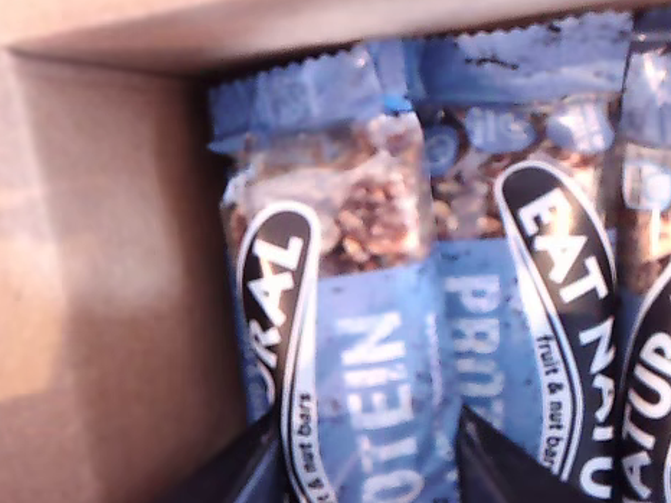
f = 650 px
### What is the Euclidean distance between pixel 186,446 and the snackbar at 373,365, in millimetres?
39 mm

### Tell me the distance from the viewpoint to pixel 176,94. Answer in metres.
0.125 m

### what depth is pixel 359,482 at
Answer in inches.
4.5 in

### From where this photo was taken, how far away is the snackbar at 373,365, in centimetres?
11.3 cm

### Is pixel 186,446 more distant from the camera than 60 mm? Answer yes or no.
yes

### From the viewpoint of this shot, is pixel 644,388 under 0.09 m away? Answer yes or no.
no

